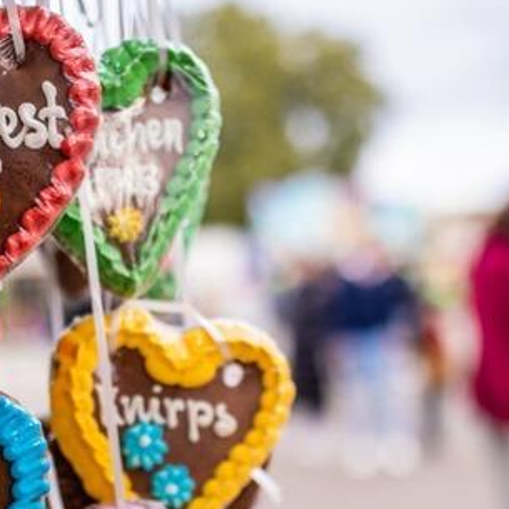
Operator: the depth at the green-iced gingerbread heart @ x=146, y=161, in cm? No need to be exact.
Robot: I'd estimate 99 centimeters.
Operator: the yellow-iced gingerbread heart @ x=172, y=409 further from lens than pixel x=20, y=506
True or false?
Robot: true
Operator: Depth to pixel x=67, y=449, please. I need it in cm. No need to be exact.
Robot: Its depth is about 99 centimeters.
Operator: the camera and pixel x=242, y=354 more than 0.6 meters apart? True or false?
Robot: true
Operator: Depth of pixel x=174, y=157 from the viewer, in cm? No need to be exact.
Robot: Somewhere near 99 centimeters.
